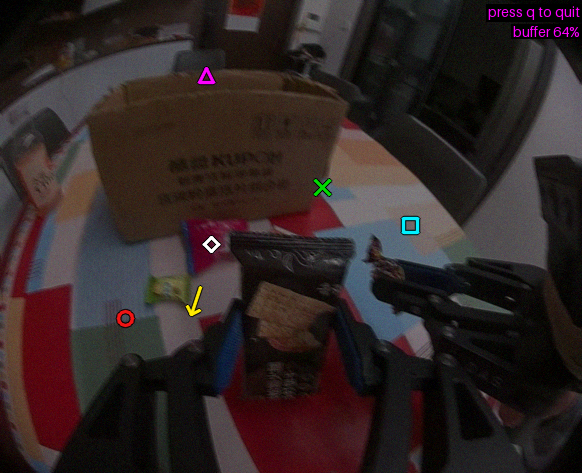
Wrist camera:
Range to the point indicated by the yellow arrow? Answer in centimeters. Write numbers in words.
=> Eighteen centimetres.
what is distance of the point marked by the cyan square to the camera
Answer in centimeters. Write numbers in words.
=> Thirty-four centimetres.
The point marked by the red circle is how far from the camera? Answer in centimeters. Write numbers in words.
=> Sixteen centimetres.
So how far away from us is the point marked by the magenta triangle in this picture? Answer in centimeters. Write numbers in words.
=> Twenty-one centimetres.
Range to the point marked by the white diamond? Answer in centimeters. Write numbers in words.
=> Twenty centimetres.
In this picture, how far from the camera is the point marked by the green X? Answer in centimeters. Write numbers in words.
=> Thirty-four centimetres.
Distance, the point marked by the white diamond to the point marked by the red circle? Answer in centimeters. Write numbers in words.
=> Eleven centimetres.
